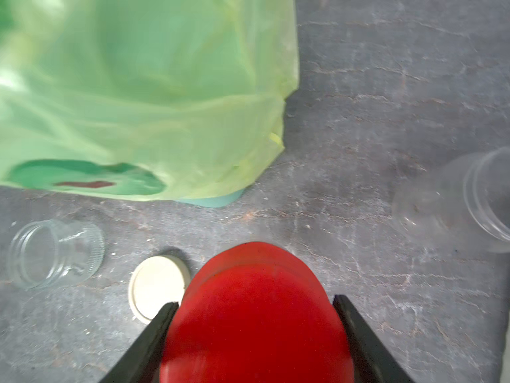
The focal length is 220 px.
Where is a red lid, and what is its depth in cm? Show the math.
Pixel: (256, 336)
Edges: (172, 320), (340, 320)
Apparent size = 340 − 172 = 168 px
Real size ≈ 5.7 cm
Distance from the camera = focal length × real size ÷ apparent size = 220 × 5.7 ÷ 168 = 7.5 cm
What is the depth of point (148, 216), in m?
0.33
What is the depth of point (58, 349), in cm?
31.7
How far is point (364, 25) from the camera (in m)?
0.32
